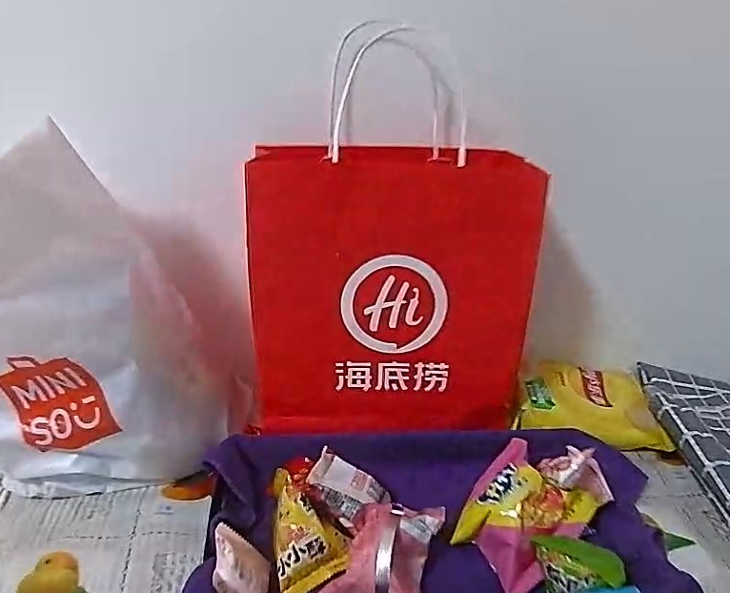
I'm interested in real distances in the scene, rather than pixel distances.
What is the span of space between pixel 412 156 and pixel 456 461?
10.85 inches

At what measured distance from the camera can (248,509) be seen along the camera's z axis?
434mm

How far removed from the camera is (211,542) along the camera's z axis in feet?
1.22

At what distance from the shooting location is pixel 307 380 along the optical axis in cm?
48.8

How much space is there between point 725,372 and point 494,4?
1.746 ft

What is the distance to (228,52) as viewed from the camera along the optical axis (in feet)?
1.54

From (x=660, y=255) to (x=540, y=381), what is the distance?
0.20 metres

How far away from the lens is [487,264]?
1.500ft

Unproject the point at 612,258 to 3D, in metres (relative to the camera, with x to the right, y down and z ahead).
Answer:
(0.257, -0.051, 0.586)

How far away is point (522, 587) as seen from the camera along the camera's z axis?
35.9 cm

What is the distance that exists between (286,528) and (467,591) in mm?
137

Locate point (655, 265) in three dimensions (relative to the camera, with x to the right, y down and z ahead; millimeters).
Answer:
(314, -50, 593)

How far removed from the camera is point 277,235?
0.44 metres

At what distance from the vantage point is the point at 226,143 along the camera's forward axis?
50.1cm

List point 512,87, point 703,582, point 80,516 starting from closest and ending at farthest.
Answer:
point 703,582 → point 80,516 → point 512,87

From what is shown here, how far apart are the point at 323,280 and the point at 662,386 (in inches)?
16.26

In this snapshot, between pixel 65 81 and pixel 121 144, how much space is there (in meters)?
0.09

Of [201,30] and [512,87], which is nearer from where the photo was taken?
[201,30]

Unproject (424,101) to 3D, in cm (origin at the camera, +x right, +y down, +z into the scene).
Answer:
(4.9, -17.8, 50.6)

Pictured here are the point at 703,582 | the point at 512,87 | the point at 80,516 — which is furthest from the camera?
the point at 512,87

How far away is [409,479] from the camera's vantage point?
0.49 meters

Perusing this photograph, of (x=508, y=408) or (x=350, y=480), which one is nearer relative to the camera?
(x=350, y=480)

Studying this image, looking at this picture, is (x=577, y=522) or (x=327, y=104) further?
(x=327, y=104)
